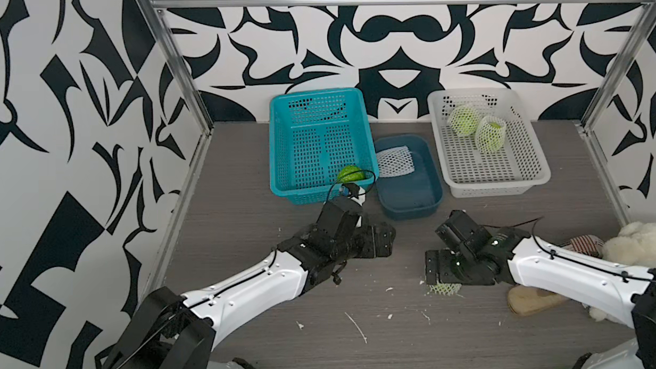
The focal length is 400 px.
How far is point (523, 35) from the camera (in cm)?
105.5
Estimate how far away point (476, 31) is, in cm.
104.3
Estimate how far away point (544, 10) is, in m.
0.997
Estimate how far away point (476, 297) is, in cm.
90.1
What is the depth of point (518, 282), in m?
0.602
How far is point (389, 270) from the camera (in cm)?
93.5
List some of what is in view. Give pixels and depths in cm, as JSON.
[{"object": "white foam net", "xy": [489, 134], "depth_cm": 110.2}, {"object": "white foam net sleeve", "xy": [463, 118], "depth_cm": 113.7}, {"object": "white foam net back", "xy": [397, 160], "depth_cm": 108.4}, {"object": "dark teal small tray", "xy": [410, 179], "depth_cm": 110.6}, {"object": "teal perforated plastic basket", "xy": [315, 134], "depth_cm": 119.5}, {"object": "white perforated plastic basket", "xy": [488, 143], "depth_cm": 111.6}]
